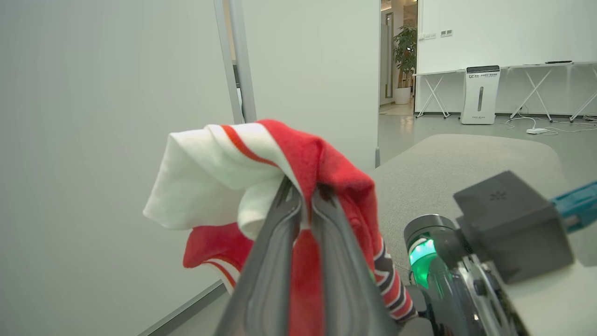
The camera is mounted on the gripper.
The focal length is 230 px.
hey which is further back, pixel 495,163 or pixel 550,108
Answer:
pixel 550,108
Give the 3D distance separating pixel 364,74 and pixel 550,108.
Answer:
They're about 301 cm apart.
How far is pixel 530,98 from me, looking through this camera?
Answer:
It's 272 cm away.
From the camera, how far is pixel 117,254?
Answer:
Close to 52 cm.
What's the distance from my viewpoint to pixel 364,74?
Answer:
124 cm.
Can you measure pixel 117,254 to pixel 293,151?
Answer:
65 cm or so.
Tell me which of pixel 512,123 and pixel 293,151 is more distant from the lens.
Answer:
Pixel 512,123, it's more distant.
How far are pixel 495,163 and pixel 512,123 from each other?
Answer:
Estimated: 298 cm.
